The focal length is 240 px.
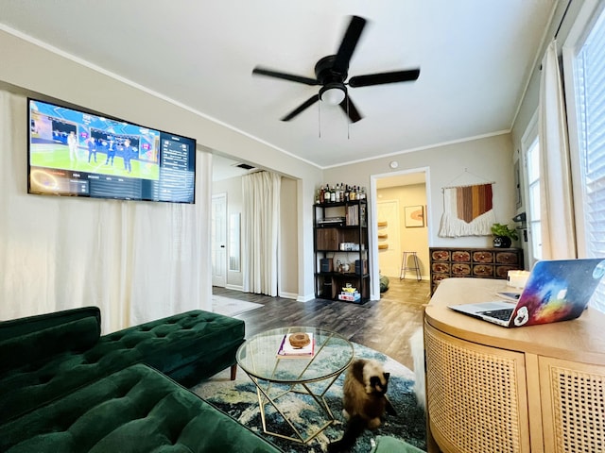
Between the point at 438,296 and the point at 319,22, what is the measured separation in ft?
6.36

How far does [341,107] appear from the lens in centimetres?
255

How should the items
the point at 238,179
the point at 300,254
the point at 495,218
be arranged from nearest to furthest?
1. the point at 495,218
2. the point at 300,254
3. the point at 238,179

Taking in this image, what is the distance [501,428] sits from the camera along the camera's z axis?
74 cm

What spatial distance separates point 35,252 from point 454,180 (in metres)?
4.96

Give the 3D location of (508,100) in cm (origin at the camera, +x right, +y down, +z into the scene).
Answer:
(229, -141, 267)

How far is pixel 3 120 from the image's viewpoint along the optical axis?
69.2 inches

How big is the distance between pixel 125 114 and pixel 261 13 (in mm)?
1574

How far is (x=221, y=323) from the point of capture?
1928mm

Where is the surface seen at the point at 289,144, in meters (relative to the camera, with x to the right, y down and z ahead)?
(-0.21, -1.32, 3.87)

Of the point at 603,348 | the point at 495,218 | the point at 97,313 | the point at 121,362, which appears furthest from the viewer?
the point at 495,218

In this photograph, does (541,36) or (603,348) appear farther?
(541,36)

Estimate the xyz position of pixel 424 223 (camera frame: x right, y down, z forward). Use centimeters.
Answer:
(320, -9, 626)

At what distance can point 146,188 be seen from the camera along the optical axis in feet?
7.60

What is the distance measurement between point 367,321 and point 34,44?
13.7ft

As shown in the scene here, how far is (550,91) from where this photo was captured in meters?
1.45

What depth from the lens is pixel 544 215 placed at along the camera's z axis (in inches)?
62.7

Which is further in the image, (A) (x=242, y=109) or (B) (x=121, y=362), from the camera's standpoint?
(A) (x=242, y=109)

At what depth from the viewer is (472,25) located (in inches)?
66.5

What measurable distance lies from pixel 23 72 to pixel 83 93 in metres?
0.33

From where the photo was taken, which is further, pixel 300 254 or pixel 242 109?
pixel 300 254

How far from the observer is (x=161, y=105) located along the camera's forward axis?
8.25ft

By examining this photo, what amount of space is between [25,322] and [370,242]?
13.8 ft
